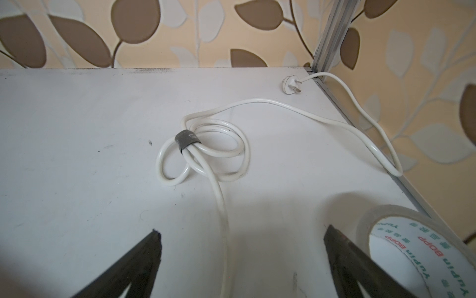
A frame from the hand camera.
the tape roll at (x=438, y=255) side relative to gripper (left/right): Right
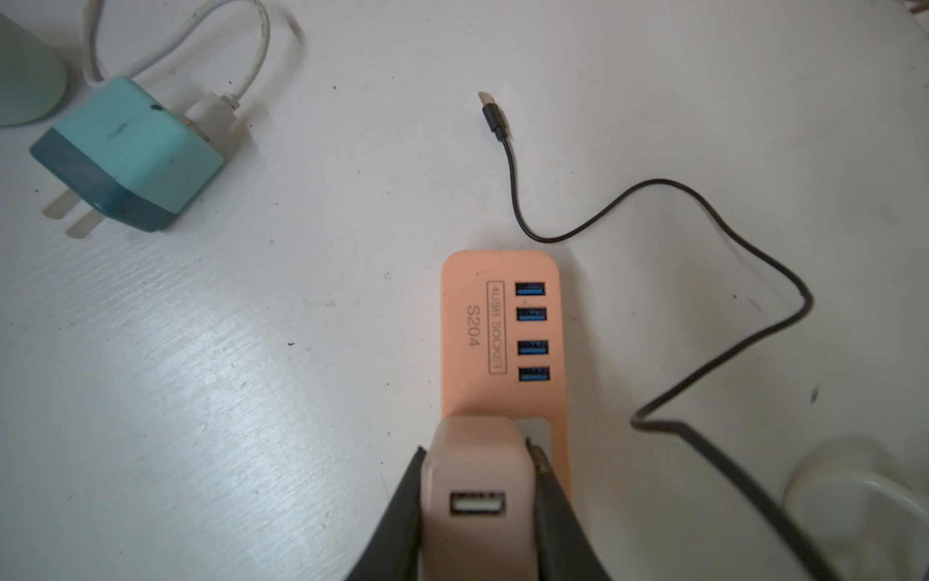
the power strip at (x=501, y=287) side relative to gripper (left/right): Right
